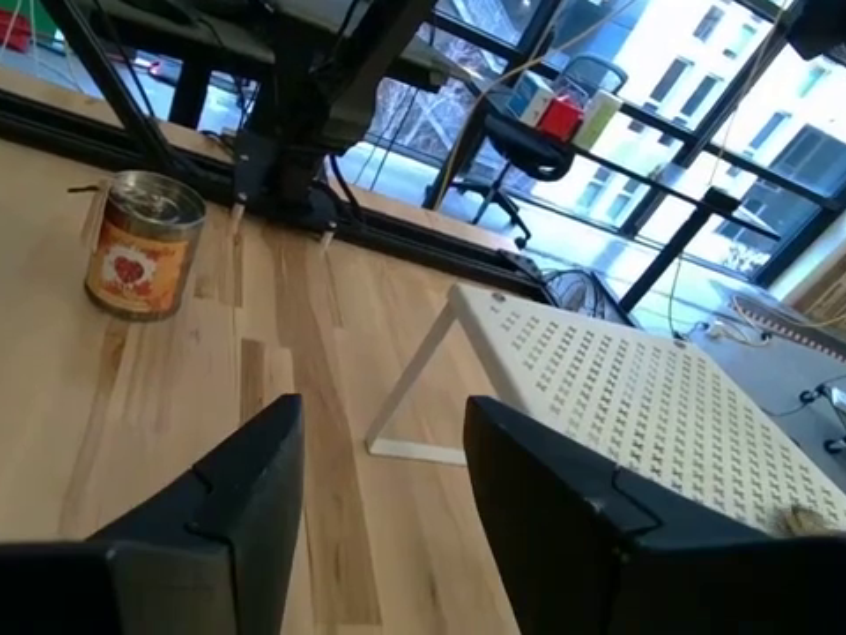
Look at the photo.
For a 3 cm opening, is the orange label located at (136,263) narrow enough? No
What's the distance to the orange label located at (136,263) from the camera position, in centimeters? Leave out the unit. 41.3
